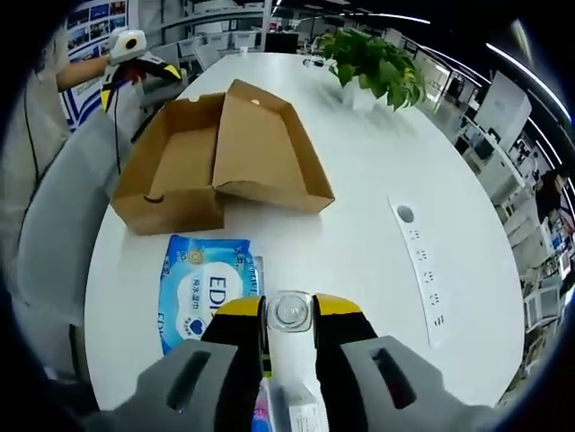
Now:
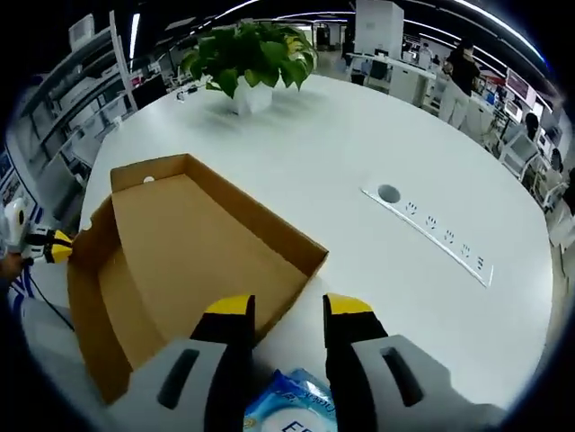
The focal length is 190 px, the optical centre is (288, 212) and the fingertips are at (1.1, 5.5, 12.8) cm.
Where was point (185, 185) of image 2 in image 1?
[277, 122]
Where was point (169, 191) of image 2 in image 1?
[265, 118]
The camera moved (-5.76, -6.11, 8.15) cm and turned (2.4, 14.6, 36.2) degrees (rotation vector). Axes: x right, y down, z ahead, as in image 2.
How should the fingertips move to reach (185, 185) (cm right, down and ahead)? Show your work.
In image 1: (277, 122)
Lens distortion: too large to triangulate
Depth by eye ≈ 27.0 cm
Right of the camera ≈ -16.5 cm
Down from the camera ≈ -4.3 cm
Offset = (right, down, depth) - fingertips = (-16.5, -4.3, 27.0) - (1.1, 5.5, 12.8) = (-17.6, -9.8, 14.2) cm
If I closed now, would that point be between the fingertips? no
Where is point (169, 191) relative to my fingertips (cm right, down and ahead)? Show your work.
In image 1: (265, 118)
Lens distortion: too large to triangulate
Depth by eye ≈ 24.6 cm
Right of the camera ≈ -18.1 cm
Down from the camera ≈ -3.3 cm
Offset = (right, down, depth) - fingertips = (-18.1, -3.3, 24.6) - (1.1, 5.5, 12.8) = (-19.2, -8.8, 11.8) cm
If I closed now, would that point be between the fingertips? no
